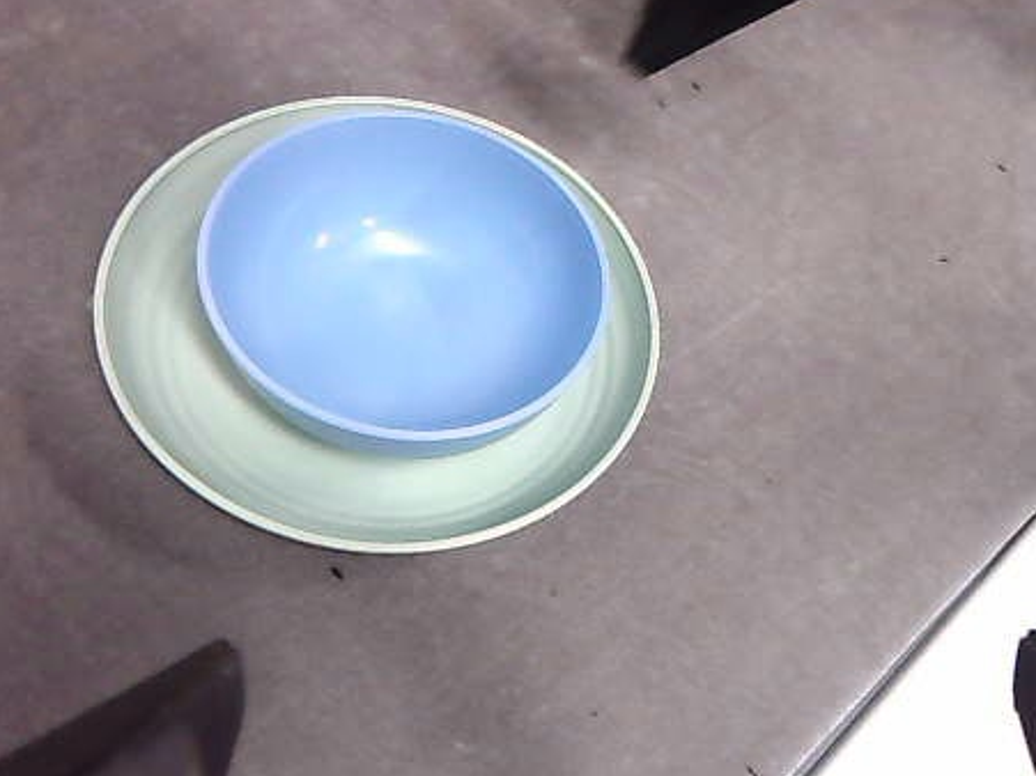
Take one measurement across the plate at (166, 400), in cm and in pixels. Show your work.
True span ≈ 20.1 cm
Opposite edges: (93, 326), (658, 326)
Apparent span = 658 − 93 = 565 px
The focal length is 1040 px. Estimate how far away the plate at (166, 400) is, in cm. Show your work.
Depth = focal length × true span ÷ apparent span = 1040 × 20.1 ÷ 565 = 37.0 cm
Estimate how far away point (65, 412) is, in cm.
36.1
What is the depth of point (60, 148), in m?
0.41
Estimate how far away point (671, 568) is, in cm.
38.9
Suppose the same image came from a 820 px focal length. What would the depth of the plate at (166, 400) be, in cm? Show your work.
Depth = focal length × true span ÷ apparent span = 820 × 20.1 ÷ 565 = 29.2 cm
